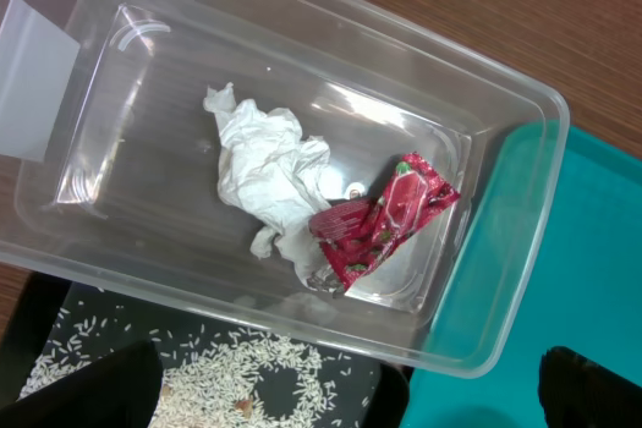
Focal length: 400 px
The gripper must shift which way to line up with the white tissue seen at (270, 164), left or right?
left
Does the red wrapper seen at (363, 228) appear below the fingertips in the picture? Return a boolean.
False
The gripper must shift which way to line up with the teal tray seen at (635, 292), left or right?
right
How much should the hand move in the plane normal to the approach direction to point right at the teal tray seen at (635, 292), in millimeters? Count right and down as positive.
(276, 160)
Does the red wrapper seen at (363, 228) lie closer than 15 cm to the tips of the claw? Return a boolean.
False
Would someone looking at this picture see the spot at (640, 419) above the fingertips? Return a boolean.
False
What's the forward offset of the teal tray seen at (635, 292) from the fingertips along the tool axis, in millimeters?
245
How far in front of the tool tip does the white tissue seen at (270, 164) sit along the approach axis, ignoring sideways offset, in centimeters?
18.0
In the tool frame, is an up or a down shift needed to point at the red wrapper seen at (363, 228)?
down
